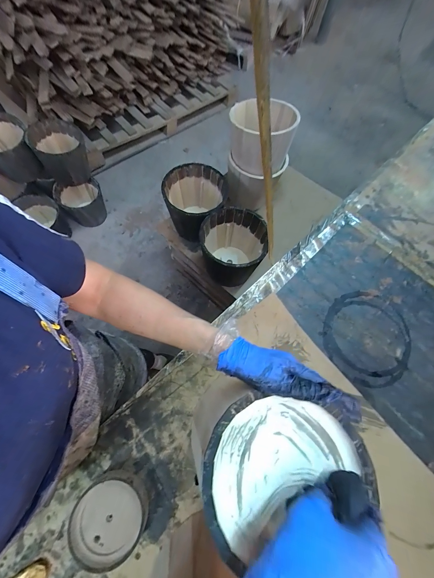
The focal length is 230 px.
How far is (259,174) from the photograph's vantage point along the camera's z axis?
80.3 centimetres

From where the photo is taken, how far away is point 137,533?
0.35 metres

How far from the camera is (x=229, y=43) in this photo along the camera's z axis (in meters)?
1.61

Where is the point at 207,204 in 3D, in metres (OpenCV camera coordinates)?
(-0.039, -0.354, 0.960)

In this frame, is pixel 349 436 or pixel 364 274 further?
pixel 364 274

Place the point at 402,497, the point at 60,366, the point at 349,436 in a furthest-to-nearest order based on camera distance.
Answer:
the point at 402,497 → the point at 349,436 → the point at 60,366

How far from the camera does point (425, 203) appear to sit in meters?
0.59

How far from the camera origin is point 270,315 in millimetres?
474

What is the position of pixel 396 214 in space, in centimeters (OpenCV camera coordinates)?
(45.8, -19.2, 58.3)

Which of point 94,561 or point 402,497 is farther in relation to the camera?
point 402,497

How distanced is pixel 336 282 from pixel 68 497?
644 mm

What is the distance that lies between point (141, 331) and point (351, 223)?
569 millimetres

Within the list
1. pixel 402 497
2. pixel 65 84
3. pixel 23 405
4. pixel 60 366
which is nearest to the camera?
pixel 23 405

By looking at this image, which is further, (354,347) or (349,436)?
(354,347)

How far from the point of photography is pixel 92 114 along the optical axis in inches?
48.33

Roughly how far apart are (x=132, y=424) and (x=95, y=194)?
1260mm

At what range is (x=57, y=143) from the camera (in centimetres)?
113.7

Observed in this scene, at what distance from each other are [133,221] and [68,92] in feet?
2.35

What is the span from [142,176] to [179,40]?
0.83 meters

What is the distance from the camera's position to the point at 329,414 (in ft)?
0.84

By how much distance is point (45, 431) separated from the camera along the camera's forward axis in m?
0.18

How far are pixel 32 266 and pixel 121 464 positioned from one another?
1.240 ft

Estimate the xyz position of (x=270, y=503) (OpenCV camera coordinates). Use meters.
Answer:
(0.055, 0.220, 0.234)
